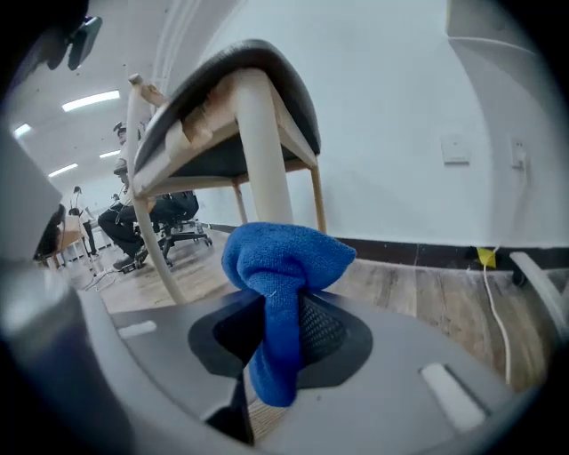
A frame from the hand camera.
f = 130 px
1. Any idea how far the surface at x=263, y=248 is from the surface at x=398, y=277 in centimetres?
47.8 centimeters
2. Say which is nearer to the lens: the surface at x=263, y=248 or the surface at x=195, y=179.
the surface at x=263, y=248
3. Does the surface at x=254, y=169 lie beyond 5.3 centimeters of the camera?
yes
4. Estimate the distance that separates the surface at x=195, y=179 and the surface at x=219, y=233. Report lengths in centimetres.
124.7 centimeters
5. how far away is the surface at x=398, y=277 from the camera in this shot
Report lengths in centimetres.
33.7 centimeters
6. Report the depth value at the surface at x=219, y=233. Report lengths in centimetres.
144.6 centimeters
